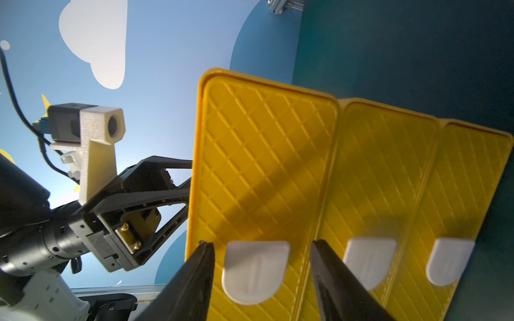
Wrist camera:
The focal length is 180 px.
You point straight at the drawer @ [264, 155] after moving 0.1cm left and 4.7cm up.
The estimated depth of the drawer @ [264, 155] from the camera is 9.0cm.
